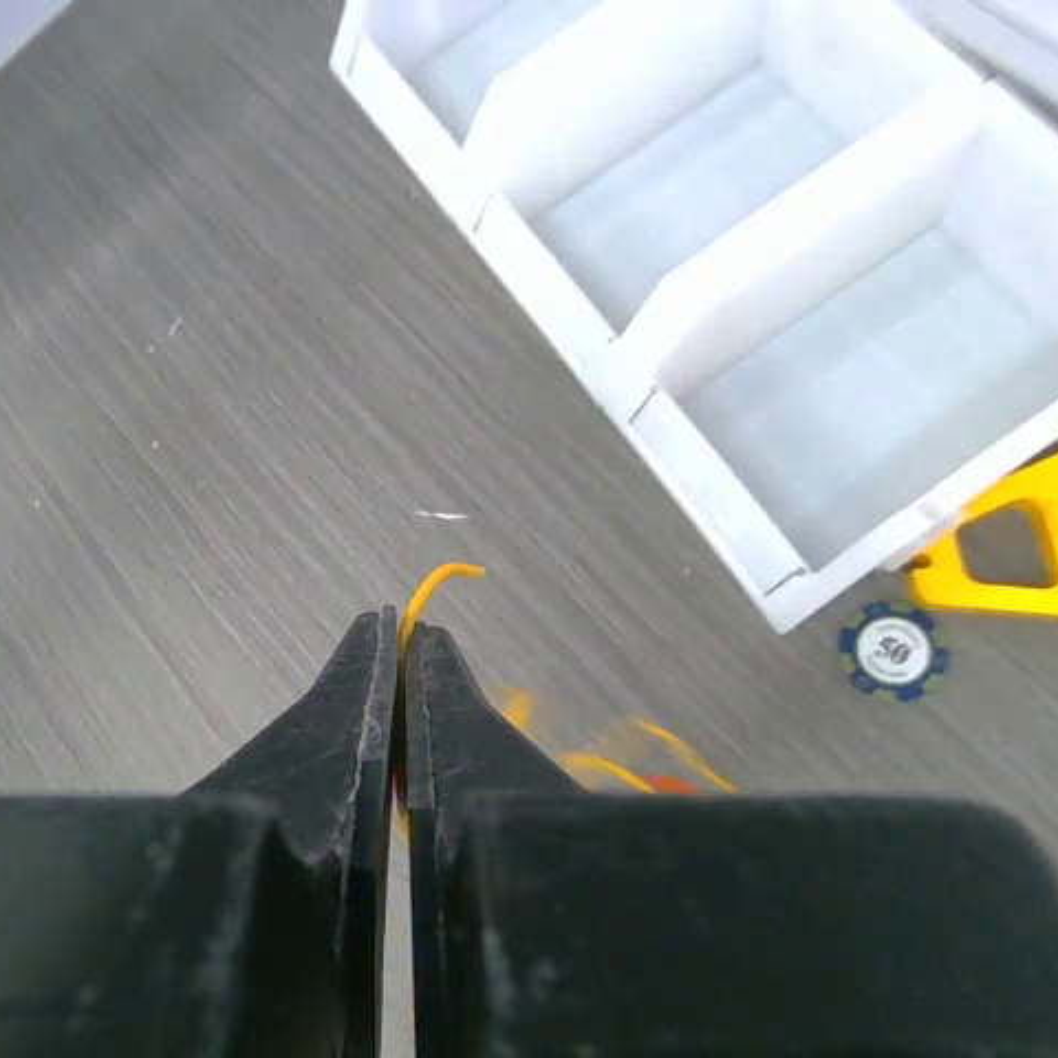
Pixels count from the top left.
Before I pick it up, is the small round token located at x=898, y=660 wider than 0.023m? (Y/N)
Y
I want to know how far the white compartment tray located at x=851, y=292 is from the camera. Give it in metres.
0.422m
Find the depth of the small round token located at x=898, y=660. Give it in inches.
14.9in
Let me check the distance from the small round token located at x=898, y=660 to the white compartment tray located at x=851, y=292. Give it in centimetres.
16.4cm
